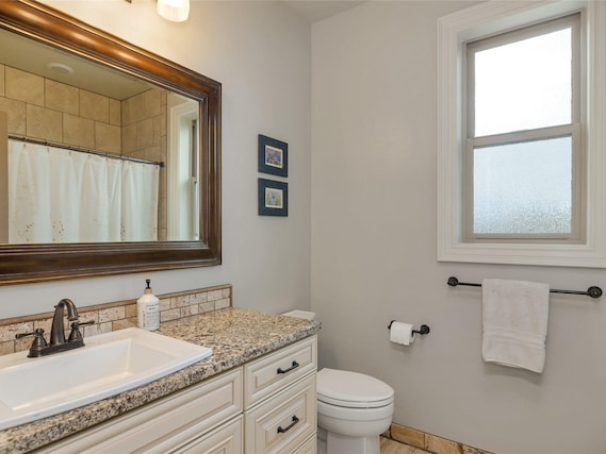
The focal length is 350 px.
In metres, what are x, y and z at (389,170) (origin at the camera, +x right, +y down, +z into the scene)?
(0.54, -0.36, 2.22)

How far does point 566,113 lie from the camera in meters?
1.85

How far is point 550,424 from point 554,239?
0.92m

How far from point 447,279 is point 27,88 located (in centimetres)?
210

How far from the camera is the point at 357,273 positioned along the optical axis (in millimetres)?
2351

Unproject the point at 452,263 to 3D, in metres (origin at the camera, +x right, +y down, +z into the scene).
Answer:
(0.85, 0.21, 2.02)

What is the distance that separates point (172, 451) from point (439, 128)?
6.44ft

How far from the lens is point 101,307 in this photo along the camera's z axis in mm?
1296

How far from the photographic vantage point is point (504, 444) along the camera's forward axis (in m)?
1.88

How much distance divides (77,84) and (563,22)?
7.63ft

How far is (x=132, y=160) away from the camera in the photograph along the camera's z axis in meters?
1.46

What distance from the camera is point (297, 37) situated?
2.42 meters

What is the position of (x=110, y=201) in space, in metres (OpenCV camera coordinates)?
(-0.76, -0.10, 1.38)

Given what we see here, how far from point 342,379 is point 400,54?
77.2 inches

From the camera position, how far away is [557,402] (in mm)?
1754

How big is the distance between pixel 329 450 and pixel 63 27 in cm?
220

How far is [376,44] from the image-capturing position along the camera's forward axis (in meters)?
2.27

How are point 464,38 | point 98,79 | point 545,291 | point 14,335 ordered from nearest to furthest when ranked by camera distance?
point 14,335 → point 98,79 → point 545,291 → point 464,38

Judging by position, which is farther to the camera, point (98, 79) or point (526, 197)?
point (526, 197)

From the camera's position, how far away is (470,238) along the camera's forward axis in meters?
2.08

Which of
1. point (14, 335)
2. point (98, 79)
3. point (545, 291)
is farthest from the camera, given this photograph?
point (545, 291)

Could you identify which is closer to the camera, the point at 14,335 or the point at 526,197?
the point at 14,335

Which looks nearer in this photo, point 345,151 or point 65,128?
point 65,128
